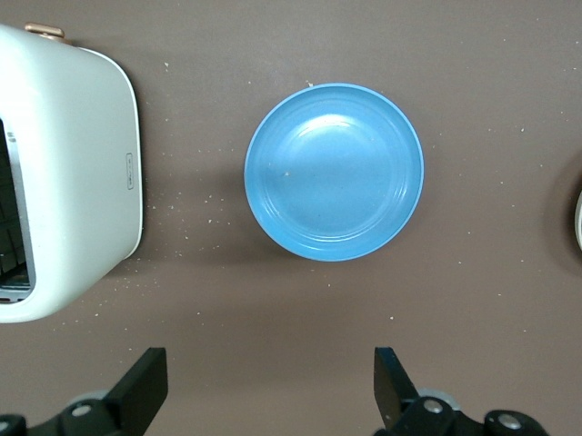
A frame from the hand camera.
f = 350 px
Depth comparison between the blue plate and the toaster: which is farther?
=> blue plate
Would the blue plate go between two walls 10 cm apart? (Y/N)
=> N.
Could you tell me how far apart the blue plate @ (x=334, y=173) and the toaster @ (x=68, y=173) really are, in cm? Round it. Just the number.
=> 26
